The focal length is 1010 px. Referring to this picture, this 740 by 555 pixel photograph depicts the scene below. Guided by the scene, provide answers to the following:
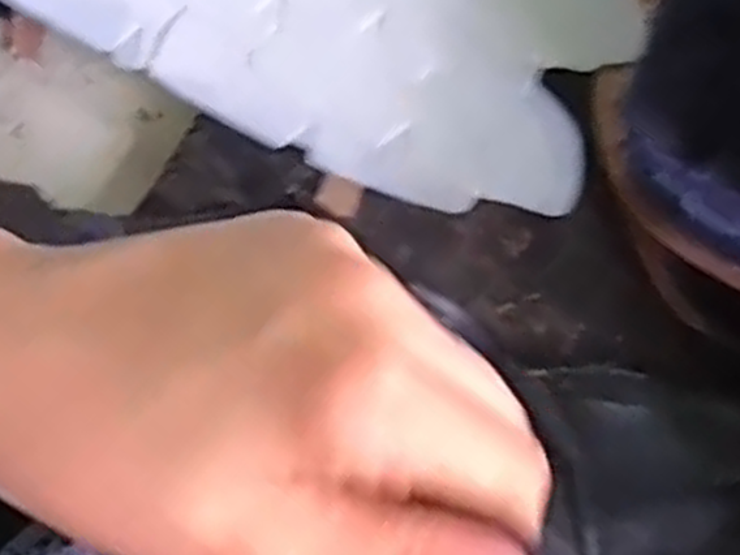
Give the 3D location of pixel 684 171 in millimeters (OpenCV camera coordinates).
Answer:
(128, -44, 412)

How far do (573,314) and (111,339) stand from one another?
0.855ft

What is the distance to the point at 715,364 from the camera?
0.404 meters

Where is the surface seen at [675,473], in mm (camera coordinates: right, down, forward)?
(109, 69, 374)

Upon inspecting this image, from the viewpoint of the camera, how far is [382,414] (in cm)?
19.4

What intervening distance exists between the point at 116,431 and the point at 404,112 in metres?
0.275

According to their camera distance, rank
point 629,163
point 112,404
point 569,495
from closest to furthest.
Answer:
point 112,404 < point 569,495 < point 629,163

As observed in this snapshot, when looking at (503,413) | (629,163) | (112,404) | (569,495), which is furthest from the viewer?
(629,163)

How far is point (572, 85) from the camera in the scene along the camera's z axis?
0.439 m

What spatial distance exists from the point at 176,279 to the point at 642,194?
0.861 feet

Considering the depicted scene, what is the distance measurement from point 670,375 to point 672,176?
0.263ft

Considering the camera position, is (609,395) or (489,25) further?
(489,25)

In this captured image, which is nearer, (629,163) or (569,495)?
(569,495)

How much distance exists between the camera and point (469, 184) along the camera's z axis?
425mm

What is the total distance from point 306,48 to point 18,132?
14.2 centimetres

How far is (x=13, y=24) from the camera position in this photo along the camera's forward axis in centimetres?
47.7

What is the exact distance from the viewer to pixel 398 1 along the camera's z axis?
457mm

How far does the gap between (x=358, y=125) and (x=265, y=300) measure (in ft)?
0.812

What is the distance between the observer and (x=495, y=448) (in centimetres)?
20.9

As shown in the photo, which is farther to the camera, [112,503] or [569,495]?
[569,495]

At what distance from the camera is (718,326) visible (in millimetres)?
413

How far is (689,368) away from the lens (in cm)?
40.5

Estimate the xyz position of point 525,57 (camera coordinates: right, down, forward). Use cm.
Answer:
(7.0, -9.9, 44.5)
